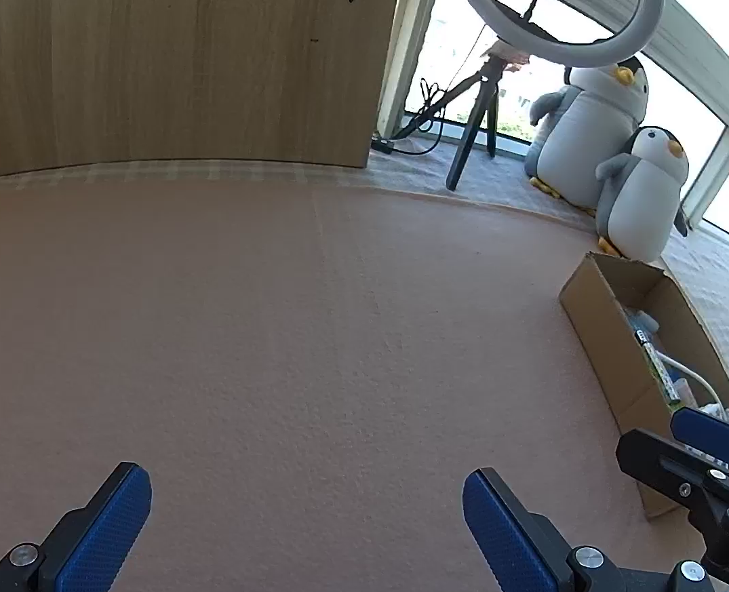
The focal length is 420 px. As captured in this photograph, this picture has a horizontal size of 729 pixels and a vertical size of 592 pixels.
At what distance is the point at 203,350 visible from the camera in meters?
0.27

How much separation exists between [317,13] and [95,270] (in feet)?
1.15

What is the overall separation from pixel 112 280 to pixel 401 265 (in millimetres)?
255

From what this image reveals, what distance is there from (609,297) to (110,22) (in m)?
0.57

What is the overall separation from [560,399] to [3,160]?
66.5 centimetres

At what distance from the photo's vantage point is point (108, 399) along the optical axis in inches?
8.92

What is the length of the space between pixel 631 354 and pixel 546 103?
0.45 m

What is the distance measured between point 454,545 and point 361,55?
47.5 centimetres

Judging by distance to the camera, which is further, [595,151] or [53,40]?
[595,151]

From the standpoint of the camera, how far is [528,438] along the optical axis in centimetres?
28.9

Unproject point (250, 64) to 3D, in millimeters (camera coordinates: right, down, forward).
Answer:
(-115, -260, 399)

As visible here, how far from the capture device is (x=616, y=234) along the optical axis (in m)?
0.52

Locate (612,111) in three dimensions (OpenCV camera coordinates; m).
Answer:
(0.387, -0.291, 0.515)

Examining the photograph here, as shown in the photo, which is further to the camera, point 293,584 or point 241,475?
point 241,475

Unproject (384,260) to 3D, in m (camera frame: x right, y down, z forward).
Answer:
(0.019, -0.033, 0.387)

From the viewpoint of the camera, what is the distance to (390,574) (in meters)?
0.20

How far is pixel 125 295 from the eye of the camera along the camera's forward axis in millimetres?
288

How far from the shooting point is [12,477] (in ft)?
0.55

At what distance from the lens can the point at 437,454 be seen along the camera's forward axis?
26.2cm

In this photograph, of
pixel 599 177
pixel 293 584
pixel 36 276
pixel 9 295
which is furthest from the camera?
pixel 599 177

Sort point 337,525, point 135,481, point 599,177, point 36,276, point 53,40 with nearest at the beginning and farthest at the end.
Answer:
point 135,481 < point 337,525 < point 36,276 < point 53,40 < point 599,177

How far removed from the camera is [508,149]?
26.63 inches

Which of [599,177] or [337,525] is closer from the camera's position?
[337,525]
